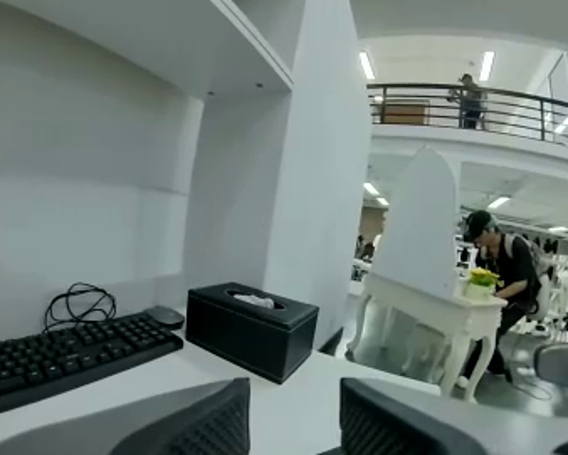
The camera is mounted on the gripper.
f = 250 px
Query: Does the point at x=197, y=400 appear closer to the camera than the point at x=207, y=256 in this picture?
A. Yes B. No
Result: A
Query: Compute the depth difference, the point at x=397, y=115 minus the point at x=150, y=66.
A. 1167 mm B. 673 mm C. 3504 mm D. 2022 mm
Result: C
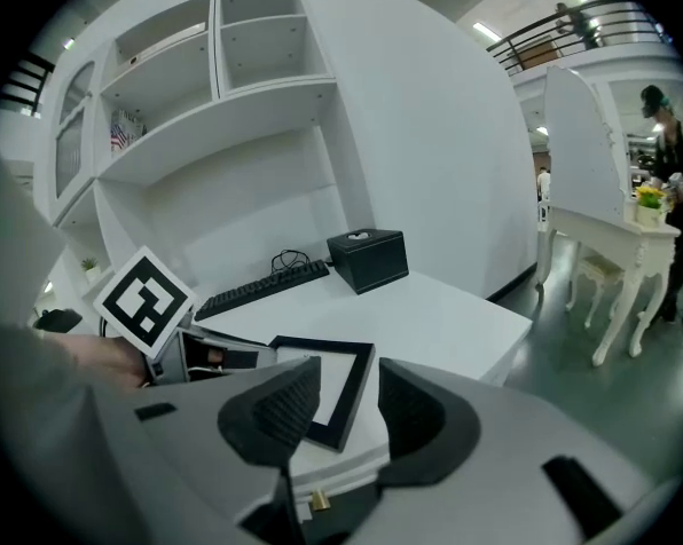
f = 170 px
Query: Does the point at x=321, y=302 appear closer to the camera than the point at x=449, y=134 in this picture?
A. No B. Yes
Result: B
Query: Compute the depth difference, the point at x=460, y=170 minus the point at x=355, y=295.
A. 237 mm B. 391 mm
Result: B
